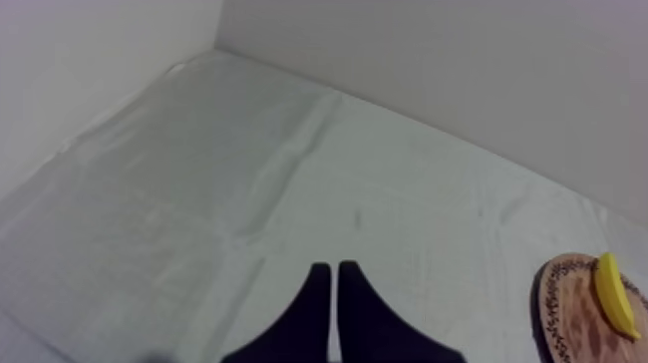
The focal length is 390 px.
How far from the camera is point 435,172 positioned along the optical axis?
55.0 cm

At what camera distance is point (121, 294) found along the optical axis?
27.6cm

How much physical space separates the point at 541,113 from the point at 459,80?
16.7 cm

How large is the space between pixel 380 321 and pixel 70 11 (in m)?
0.448

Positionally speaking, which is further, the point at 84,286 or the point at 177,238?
the point at 177,238

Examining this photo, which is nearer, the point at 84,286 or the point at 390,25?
the point at 84,286

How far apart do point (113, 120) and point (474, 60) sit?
1.840 feet

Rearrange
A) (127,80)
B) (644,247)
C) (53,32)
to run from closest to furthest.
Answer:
1. (53,32)
2. (127,80)
3. (644,247)

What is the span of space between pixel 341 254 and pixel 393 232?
0.077m

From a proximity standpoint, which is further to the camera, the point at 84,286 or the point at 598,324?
the point at 598,324

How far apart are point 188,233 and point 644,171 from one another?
0.838 meters

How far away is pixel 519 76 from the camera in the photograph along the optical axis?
0.585 m

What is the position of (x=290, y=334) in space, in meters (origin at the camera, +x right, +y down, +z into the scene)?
(-0.007, 0.030, 0.071)

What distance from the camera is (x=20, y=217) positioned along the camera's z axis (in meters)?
0.292

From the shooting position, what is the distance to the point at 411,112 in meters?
0.658

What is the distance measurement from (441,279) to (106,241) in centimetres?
33.5

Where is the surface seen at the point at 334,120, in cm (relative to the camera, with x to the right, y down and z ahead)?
(1.6, -9.3, 58.0)

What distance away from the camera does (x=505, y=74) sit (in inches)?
23.22

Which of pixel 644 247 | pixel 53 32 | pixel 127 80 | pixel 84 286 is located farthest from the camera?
pixel 644 247

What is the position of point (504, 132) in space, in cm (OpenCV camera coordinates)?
(32.4, -8.9, 63.5)

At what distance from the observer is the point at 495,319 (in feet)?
1.166

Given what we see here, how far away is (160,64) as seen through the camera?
21.40 inches

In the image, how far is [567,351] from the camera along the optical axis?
12.55 inches
